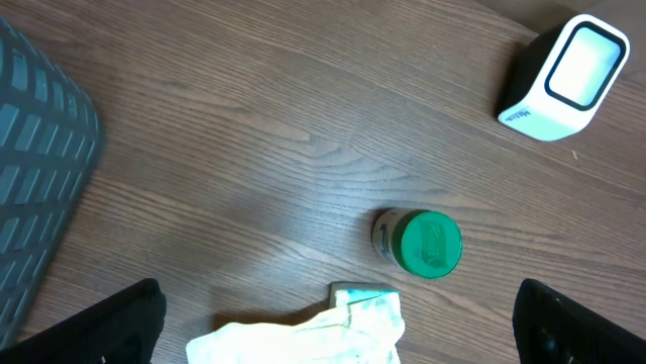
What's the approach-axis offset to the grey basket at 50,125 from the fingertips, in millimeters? Something like 146 millimeters.
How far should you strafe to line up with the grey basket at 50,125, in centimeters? From here, 18.7 centimeters to the left.
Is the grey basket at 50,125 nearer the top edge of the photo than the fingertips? Yes.
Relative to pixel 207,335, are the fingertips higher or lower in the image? In the image, the fingertips appear higher than pixel 207,335.
